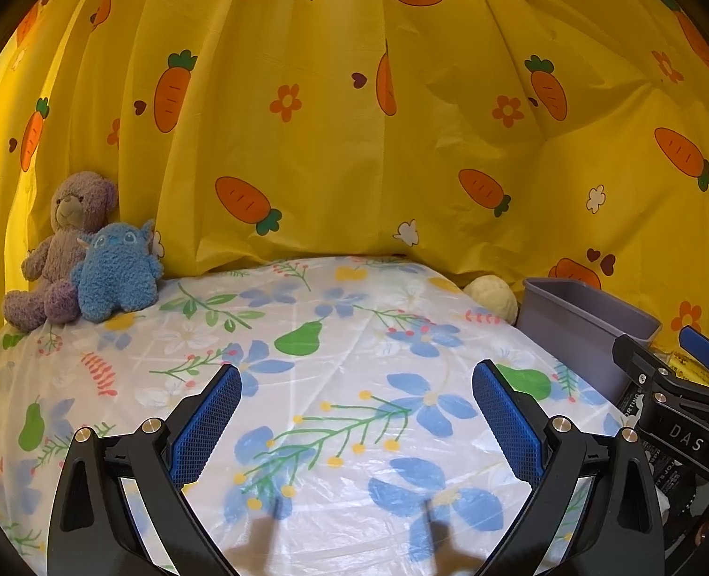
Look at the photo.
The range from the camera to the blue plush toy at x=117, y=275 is 14.6 inches.
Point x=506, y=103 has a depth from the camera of 19.5 inches.
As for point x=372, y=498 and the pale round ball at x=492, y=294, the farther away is the pale round ball at x=492, y=294.
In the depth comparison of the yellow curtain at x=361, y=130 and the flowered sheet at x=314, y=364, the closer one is the flowered sheet.
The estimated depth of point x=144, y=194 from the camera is 17.7 inches.
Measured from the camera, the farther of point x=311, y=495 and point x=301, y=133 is point x=301, y=133.
